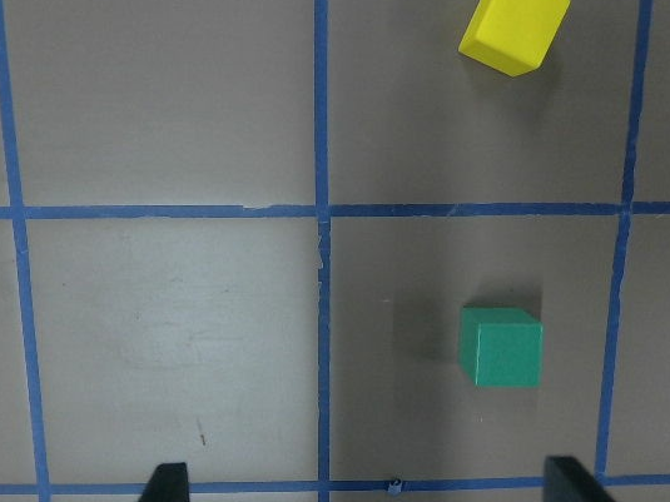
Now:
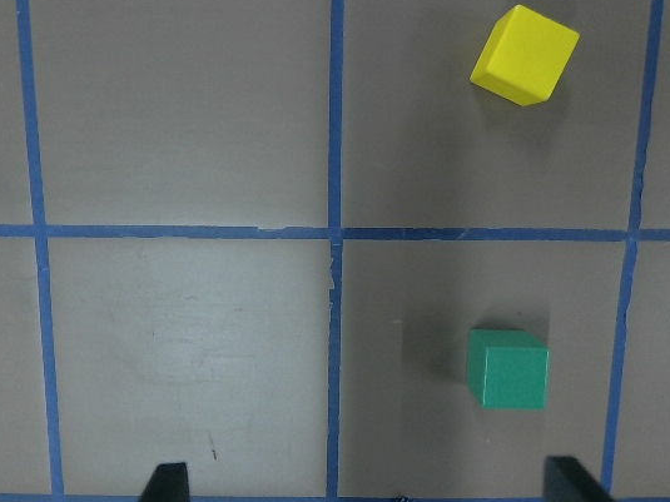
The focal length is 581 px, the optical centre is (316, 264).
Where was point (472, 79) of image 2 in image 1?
[461, 49]
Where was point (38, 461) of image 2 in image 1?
[21, 450]
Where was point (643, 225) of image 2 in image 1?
[635, 198]
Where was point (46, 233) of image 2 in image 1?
[24, 215]
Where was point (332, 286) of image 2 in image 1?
[320, 265]
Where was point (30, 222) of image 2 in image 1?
[7, 203]
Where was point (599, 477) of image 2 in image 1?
[593, 455]
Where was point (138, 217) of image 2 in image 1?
[119, 197]
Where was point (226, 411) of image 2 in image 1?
[214, 395]
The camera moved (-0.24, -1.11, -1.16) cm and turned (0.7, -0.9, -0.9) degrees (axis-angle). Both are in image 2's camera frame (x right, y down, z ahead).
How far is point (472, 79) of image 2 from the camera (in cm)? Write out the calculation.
In image 1: (461, 49)
Lens distortion: small
Without the rotation = (461, 49) rotated by (-0.7, 0.9, 0.9) degrees = (473, 59)
Disparity in y = 59 - 79 = -20 px
Pixels from centre = 59 - 264 = -205 px
Depth = (focal length * move down - pixels from centre * move ahead) / disparity = (581 * (-1.11) - (-205) * (-1.16)) / (-20) = (-644.91 - 237.8) / (-20) = -882.71 / (-20) = 44.1 cm
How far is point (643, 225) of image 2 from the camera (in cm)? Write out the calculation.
In image 1: (635, 198)
Lens distortion: small
Without the rotation = (635, 198) rotated by (-0.7, 0.9, 0.9) degrees = (648, 210)
Disparity in y = 210 - 225 = -15 px
Pixels from centre = 210 - 264 = -54 px
Depth = (focal length * move down - pixels from centre * move ahead) / disparity = (581 * (-1.11) - (-54) * (-1.16)) / (-15) = (-644.91 - 62.64) / (-15) = -707.55 / (-15) = 47.2 cm
